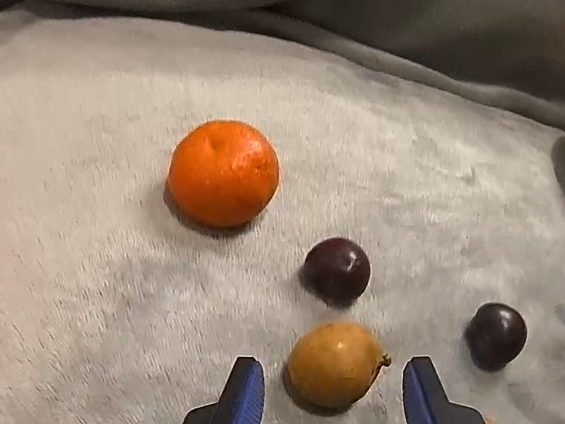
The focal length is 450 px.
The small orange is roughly 41 mm across.
